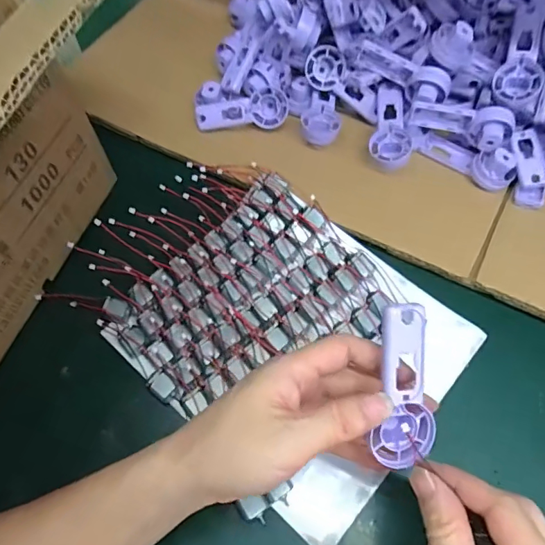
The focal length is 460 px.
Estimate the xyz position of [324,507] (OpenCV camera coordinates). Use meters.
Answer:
(0.036, 0.166, 0.326)

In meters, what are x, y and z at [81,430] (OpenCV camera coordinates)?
(-0.151, 0.125, 0.365)

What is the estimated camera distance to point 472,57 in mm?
434

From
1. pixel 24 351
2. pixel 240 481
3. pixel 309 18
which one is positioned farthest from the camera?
pixel 309 18

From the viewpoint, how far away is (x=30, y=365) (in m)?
0.388

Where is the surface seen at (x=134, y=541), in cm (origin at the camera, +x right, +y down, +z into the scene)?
(-7.8, 15.3, 26.4)

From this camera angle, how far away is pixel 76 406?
373 mm

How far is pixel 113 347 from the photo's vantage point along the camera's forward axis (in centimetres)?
38.7

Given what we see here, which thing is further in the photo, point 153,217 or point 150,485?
point 153,217

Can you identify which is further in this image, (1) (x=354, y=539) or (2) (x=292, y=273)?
(2) (x=292, y=273)

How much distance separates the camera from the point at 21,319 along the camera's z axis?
392 mm

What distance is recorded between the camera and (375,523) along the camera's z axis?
0.320m

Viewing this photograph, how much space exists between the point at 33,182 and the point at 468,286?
364mm

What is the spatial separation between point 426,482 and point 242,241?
9.69 inches

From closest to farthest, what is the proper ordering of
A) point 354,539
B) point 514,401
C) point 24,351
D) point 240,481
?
point 240,481, point 354,539, point 514,401, point 24,351

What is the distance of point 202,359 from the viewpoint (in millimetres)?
364

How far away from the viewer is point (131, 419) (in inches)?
14.40

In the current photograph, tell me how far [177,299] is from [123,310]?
47 mm

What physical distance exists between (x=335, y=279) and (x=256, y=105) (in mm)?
203

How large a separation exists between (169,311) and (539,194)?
0.344 m

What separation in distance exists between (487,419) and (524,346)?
7.0cm

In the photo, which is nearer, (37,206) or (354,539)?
(354,539)

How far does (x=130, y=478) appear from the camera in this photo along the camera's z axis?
0.827 ft
